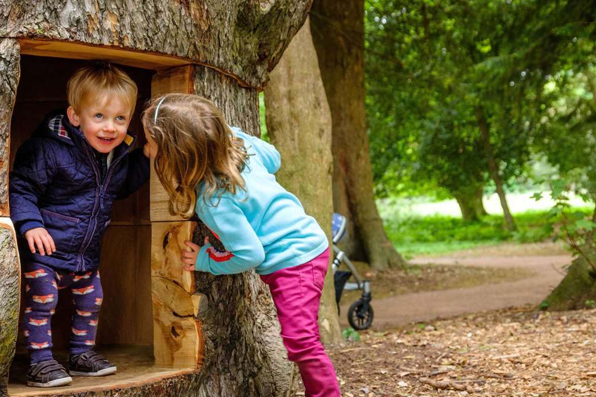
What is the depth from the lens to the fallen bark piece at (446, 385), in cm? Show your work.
Edge pixels: (421, 382), (468, 385)
Actual span across the view ≈ 29.0 cm
Span in the image = √((468 - 421)² + (385 - 382)²) = 47 px
Focal length ≈ 810 px
Depth = focal length × actual span / span in the image = 810 × 29.0 / 47 = 499.8 cm
